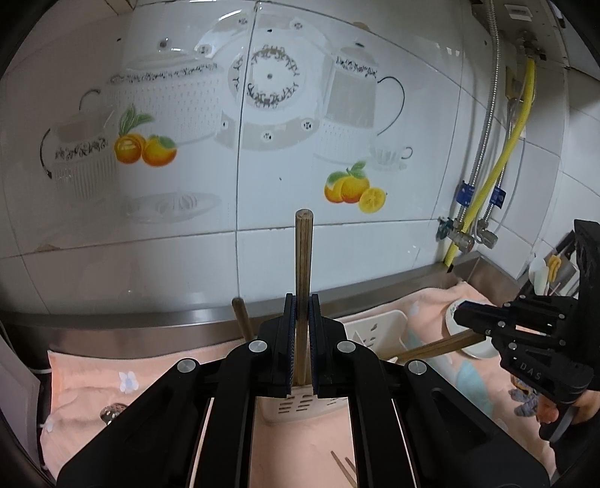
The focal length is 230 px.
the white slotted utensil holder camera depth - 28.5 cm
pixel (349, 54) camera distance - 18.3 cm
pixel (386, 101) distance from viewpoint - 22.7 cm
